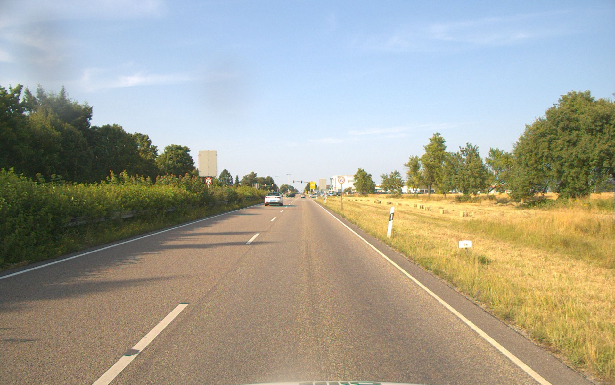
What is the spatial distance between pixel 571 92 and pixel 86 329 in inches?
2032

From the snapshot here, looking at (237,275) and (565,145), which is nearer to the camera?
(237,275)

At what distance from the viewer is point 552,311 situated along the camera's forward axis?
7.15 meters

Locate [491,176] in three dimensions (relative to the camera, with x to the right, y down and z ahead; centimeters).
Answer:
(2303, -155, 6655)

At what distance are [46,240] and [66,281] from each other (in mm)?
3952

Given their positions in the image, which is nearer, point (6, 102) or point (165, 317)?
point (165, 317)

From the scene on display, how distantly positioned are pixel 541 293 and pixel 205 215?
23.9m

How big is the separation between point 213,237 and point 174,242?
1.94 meters

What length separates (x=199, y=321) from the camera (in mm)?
6167

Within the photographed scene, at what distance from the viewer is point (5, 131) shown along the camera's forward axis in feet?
132

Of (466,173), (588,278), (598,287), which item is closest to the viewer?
(598,287)

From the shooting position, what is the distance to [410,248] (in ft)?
46.6

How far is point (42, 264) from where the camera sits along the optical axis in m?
10.7

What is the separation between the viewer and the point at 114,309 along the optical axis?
262 inches

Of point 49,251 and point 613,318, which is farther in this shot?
point 49,251

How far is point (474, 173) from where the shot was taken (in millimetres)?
66165

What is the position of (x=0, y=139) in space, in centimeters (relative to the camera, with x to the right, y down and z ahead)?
(-2455, -373, 4074)

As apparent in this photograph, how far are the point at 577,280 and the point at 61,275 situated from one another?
9.68m

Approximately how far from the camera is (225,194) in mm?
40483

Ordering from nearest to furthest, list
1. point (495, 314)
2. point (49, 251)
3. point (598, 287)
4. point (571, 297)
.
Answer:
point (495, 314) < point (571, 297) < point (598, 287) < point (49, 251)

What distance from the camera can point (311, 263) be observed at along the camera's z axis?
36.1 ft

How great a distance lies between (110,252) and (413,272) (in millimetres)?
7582

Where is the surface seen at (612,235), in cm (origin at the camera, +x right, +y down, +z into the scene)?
(938, 136, 1618)
